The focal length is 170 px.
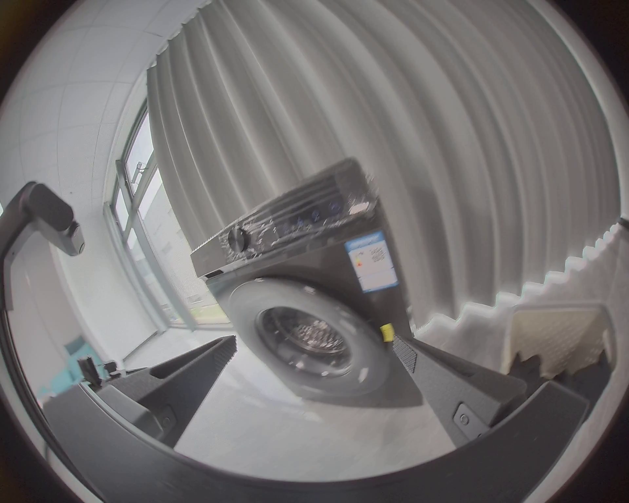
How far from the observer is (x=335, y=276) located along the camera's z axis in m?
0.330

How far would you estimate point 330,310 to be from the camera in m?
0.326

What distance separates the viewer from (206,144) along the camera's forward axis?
0.775 meters

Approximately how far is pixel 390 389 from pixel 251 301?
1.687 ft

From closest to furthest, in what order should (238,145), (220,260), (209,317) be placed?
(220,260) < (238,145) < (209,317)

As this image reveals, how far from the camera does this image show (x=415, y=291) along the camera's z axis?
2.323ft

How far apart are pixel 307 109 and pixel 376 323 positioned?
837 millimetres

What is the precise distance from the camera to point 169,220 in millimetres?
1496

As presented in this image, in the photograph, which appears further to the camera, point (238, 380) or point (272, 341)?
point (238, 380)

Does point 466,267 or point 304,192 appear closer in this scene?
point 304,192

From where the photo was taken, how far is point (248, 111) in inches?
26.37

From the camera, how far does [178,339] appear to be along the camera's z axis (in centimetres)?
202.8

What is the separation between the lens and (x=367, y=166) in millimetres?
591

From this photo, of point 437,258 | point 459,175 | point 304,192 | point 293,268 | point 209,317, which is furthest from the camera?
point 209,317

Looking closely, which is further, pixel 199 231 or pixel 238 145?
pixel 199 231

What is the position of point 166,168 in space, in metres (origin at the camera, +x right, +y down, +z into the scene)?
(-1.046, -0.582, 0.883)

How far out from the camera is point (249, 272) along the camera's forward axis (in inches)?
16.05

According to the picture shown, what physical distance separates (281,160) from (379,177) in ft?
1.501

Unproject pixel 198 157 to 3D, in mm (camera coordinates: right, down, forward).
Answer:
(-679, -547, 794)

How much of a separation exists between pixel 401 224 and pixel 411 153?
0.932 feet

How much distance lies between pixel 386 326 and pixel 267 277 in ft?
0.942

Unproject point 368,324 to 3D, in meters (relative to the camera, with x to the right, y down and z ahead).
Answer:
(0.105, 0.142, 0.309)

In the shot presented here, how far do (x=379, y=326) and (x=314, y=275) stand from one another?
185 millimetres
